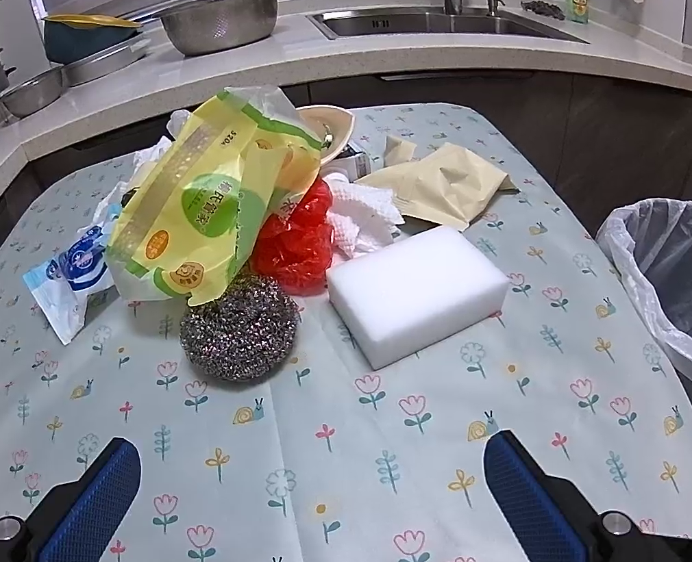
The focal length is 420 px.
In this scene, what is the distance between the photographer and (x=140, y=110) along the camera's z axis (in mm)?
576

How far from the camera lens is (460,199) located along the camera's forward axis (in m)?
0.344

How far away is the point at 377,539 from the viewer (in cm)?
18.0

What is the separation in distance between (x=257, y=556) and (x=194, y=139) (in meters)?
0.265

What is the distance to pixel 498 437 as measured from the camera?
106 millimetres

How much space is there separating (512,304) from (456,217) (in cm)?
8.1

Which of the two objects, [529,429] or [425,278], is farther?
[425,278]

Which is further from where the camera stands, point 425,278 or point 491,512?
point 425,278

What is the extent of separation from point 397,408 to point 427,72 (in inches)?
23.17

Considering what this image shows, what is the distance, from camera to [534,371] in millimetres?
242

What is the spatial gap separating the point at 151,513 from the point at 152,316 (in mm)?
160

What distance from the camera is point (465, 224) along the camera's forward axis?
12.41 inches

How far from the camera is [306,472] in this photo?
21.0cm

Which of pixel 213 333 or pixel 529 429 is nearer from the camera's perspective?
pixel 529 429

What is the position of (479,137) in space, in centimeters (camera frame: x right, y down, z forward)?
(16.3, -17.5, 47.6)

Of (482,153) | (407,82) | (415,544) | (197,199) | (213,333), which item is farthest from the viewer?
(407,82)

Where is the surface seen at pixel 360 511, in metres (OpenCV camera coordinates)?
(0.009, 0.116, 0.192)

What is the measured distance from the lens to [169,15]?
65.8 cm

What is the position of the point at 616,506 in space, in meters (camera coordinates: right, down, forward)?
(0.153, 0.118, 0.172)

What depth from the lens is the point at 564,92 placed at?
69.2 cm

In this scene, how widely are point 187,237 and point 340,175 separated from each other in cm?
14.6

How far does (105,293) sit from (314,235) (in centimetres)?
20.2

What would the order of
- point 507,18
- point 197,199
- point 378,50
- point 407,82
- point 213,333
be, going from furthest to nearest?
point 507,18 > point 407,82 > point 378,50 > point 197,199 > point 213,333
